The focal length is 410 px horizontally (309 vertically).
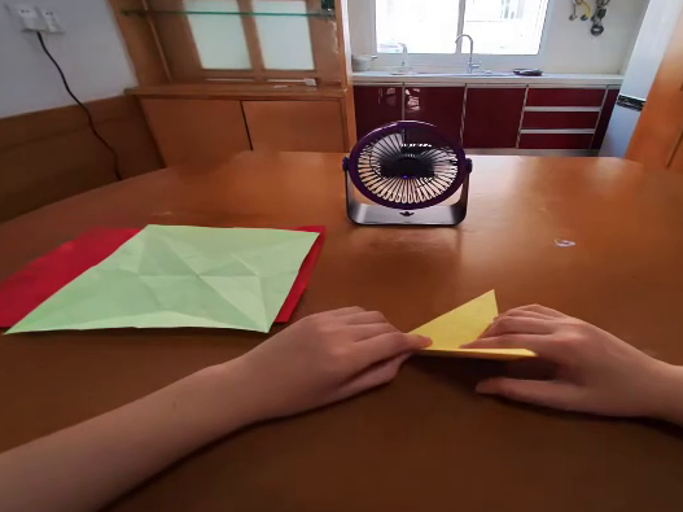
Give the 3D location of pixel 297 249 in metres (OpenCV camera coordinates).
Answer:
(-0.047, -0.012, 0.488)

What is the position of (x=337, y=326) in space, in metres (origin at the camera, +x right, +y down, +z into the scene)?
(0.000, 0.060, 0.282)

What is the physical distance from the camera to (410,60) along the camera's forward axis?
10.184ft

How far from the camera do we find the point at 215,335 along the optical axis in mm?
389

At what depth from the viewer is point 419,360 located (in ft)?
1.106

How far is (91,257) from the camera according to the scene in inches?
20.45

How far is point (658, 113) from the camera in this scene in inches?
61.97

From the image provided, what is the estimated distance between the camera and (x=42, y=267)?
1.701 ft

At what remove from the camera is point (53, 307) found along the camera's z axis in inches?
17.10

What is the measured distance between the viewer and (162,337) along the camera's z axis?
1.300ft

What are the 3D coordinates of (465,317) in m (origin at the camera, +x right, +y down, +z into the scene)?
(0.113, 0.074, 0.368)

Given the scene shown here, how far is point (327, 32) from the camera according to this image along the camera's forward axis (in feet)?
5.189
